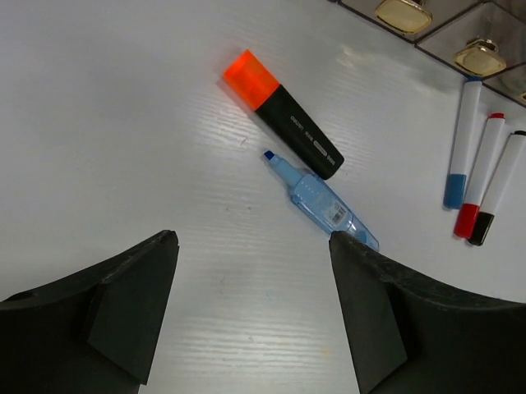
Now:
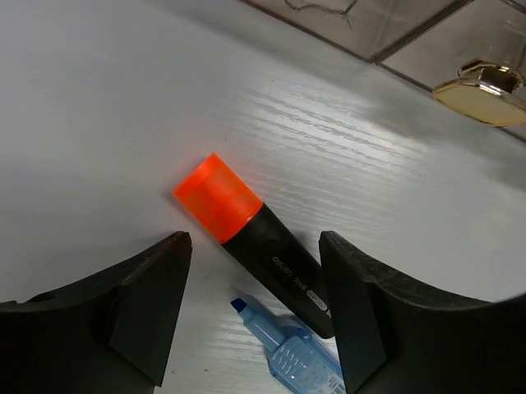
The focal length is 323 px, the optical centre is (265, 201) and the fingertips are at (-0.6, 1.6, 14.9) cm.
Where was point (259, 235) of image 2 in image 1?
[279, 103]
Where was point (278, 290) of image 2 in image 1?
[295, 142]
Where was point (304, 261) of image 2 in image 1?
[309, 122]
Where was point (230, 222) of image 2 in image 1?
[260, 95]
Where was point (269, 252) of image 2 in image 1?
[288, 114]
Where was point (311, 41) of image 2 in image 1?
out of view
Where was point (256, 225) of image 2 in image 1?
[276, 97]
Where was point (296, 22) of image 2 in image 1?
out of view
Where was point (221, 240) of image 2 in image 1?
[255, 106]
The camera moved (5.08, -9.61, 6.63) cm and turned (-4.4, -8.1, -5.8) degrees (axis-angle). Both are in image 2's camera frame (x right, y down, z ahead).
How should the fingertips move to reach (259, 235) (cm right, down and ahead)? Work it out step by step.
Same point in image 1: (279, 103)
Lens distortion: small
Corrected for the turn = (279, 103) rotated by (4.4, 8.1, 5.8) degrees = (338, 77)
Disparity in y = 77 - 235 = -158 px
Pixels from centre = 77 - 201 = -124 px
Depth = (focal length × move down - pixels from centre × move ahead) / disparity = (323 × (-9.61) - (-124) × 6.63) / (-158) = (-3104.03 - (-822.12)) / (-158) = -2281.91 / (-158) = 14.4 cm
Right of the camera = (x - centre x) × depth / focal length = (259 - 265) × 14.4 / 323 = -0.3 cm
Down from the camera = (y - centre y) × depth / focal length = (235 - 201) × 14.4 / 323 = 1.5 cm
From the fingertips = (right, down, depth) - fingertips = (-0.3, 1.5, 14.4) - (-0.6, 1.6, 14.9) = (0.3, -0.1, -0.5) cm
Would closing now pinch that exact spot? yes
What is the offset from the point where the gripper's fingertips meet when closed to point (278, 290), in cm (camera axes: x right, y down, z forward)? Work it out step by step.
Same point in image 1: (295, 142)
Lens distortion: small
Corrected for the turn = (295, 142) rotated by (4.4, 8.1, 5.8) degrees = (350, 120)
Disparity in y = 120 - 290 = -170 px
Pixels from centre = 120 - 201 = -81 px
Depth = (focal length × move down - pixels from centre × move ahead) / disparity = (323 × (-9.61) - (-81) × 6.63) / (-170) = (-3104.03 - (-537.03)) / (-170) = -2567 / (-170) = 15.1 cm
Right of the camera = (x - centre x) × depth / focal length = (278 - 265) × 15.1 / 323 = 0.6 cm
Down from the camera = (y - centre y) × depth / focal length = (290 - 201) × 15.1 / 323 = 4.2 cm
From the fingertips = (right, down, depth) - fingertips = (0.6, 4.2, 15.1) - (-0.6, 1.6, 14.9) = (1.2, 2.6, 0.2) cm
Would closing now pinch that exact spot? maybe
